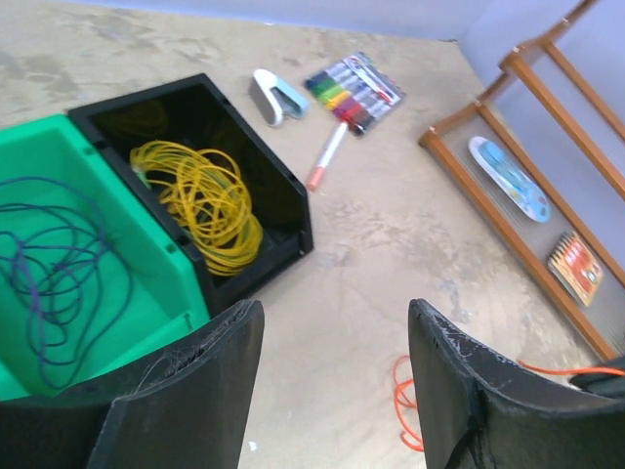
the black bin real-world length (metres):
0.182
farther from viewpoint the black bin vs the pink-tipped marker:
pink-tipped marker
